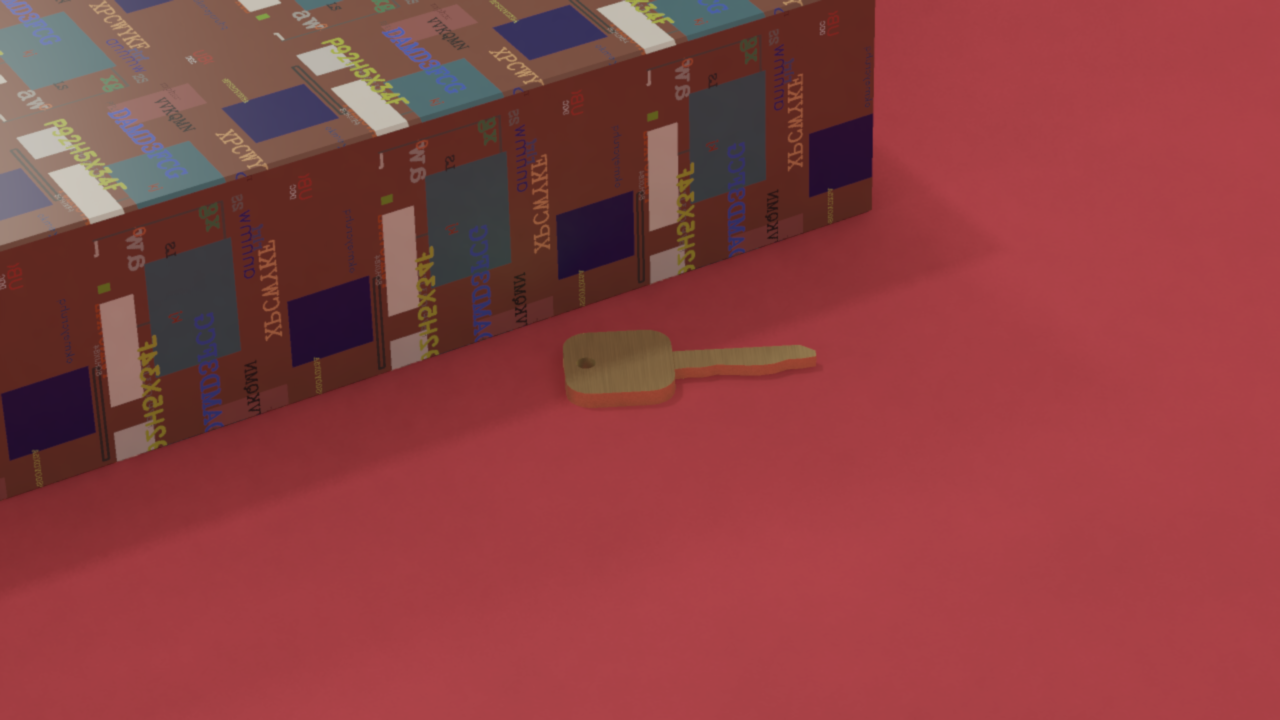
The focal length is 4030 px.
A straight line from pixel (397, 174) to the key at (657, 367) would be 2.6 inches long.
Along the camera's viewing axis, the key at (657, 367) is 32.4 inches out.
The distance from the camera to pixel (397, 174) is 31.7 inches.
